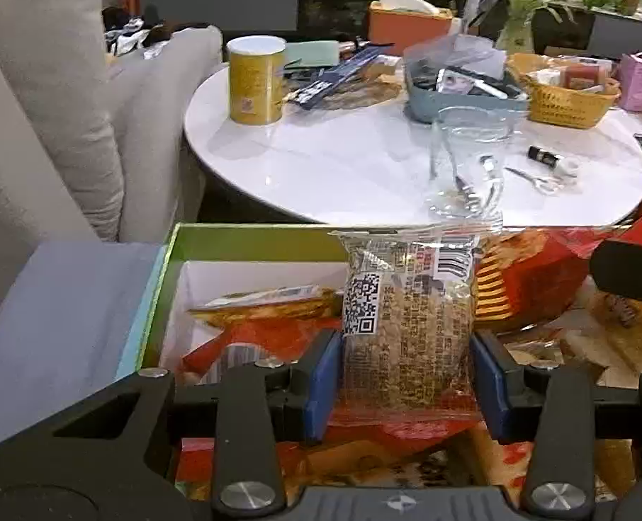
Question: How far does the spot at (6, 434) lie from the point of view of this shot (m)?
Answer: The spot at (6, 434) sits about 0.24 meters away.

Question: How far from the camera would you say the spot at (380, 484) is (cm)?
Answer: I'd say 18 centimeters.

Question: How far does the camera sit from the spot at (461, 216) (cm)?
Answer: Roughly 57 centimeters from the viewpoint.

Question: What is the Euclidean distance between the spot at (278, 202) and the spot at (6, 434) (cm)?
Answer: It comes to 41 centimeters.

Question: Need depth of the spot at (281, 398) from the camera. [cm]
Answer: Approximately 10 centimeters.

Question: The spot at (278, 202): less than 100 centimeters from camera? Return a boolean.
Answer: true

